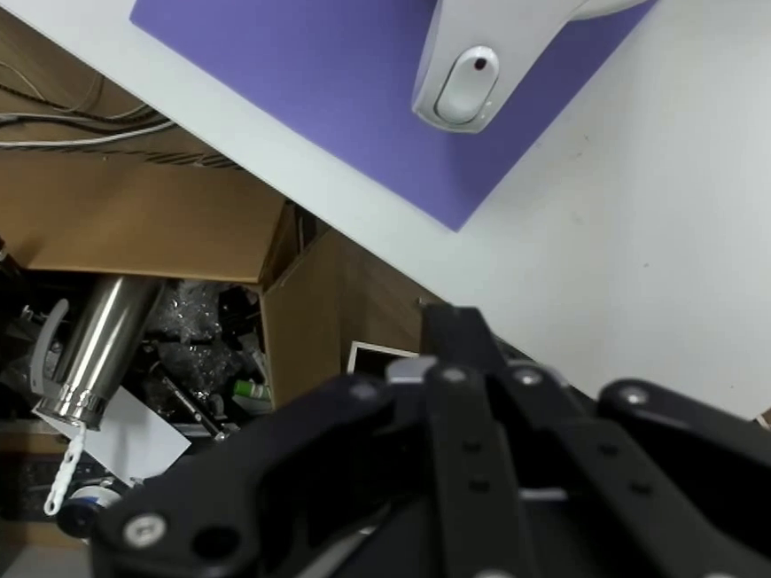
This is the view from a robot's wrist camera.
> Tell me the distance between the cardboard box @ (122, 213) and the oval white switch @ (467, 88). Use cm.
75
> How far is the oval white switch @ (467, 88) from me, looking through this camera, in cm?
24
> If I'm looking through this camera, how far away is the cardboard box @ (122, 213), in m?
0.90
